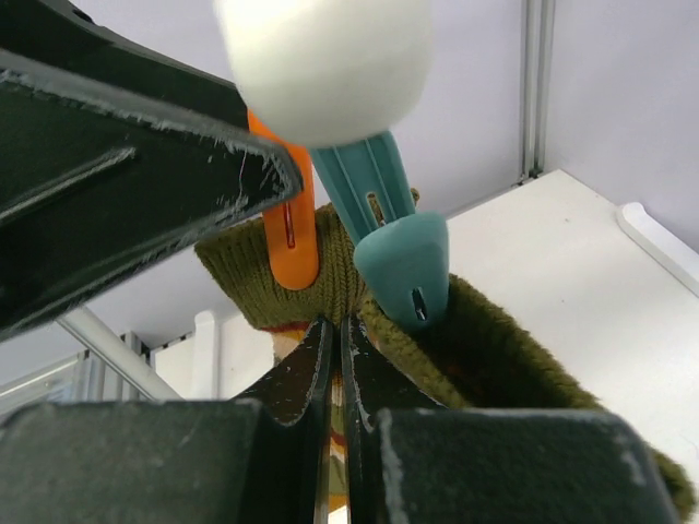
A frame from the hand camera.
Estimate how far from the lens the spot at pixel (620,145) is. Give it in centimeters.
~55.6 centimeters
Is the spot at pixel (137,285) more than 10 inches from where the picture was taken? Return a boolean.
true
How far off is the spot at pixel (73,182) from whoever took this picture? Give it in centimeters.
~9.0 centimeters
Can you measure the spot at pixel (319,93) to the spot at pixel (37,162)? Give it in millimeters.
~61 millimeters
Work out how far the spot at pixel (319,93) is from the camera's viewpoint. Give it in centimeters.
~7.9 centimeters
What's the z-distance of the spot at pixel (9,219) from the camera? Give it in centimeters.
~9.1 centimeters
